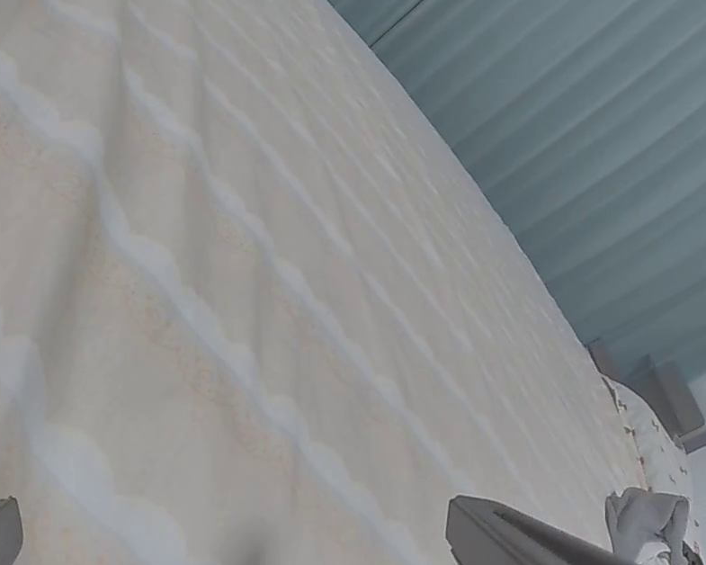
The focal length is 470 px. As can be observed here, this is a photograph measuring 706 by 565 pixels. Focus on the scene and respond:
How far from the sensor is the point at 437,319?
15.44 inches

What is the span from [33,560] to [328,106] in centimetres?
46.6

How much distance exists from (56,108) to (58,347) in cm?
10.2

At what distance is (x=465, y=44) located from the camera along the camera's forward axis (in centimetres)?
136.9

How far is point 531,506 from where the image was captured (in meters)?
0.37

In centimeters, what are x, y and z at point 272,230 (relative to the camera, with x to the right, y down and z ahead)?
(-4.2, -2.8, 24.8)

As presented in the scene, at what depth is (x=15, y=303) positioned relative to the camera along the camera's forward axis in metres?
0.11

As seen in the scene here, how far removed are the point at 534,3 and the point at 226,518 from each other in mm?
1570

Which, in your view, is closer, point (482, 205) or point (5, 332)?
point (5, 332)

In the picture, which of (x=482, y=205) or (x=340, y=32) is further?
(x=482, y=205)

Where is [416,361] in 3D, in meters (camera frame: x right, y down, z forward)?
(0.043, 0.052, 0.317)

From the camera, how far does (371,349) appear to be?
0.891 feet

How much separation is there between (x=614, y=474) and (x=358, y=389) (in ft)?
2.73

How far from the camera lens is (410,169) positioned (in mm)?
625

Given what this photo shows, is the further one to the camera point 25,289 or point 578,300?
point 578,300

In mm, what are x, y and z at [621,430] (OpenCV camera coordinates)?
(758, 396, 1228)

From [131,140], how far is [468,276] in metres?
0.45

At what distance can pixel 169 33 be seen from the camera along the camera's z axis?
271 mm

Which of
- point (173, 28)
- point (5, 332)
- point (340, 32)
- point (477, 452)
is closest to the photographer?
point (5, 332)

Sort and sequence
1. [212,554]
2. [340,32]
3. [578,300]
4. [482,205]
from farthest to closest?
1. [578,300]
2. [482,205]
3. [340,32]
4. [212,554]

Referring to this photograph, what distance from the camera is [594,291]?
5.449 ft

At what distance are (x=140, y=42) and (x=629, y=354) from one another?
1.98 meters

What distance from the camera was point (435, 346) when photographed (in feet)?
1.17
